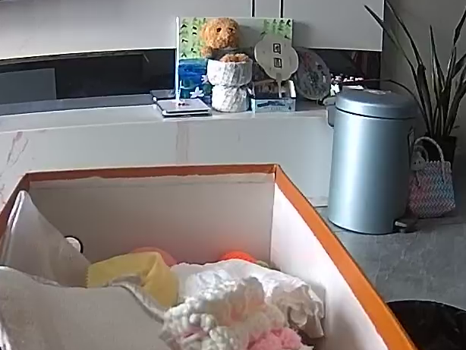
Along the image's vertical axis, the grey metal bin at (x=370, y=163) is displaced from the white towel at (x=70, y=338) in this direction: up.
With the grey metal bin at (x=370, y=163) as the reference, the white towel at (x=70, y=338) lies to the left in the picture.
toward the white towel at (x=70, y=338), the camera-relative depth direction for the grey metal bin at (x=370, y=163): closer
